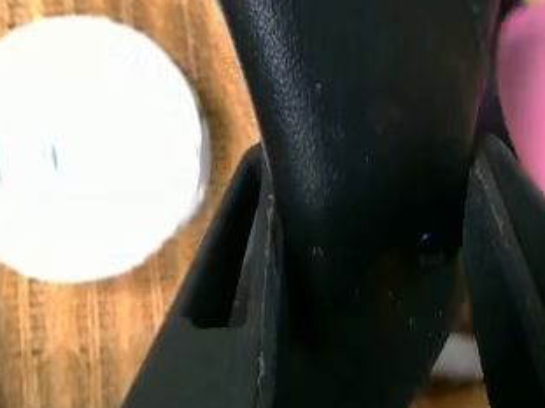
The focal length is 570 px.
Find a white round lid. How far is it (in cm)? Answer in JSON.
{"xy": [74, 147], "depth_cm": 23.1}
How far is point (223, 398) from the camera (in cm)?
6.9
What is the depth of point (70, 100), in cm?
22.9
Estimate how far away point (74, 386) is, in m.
0.250
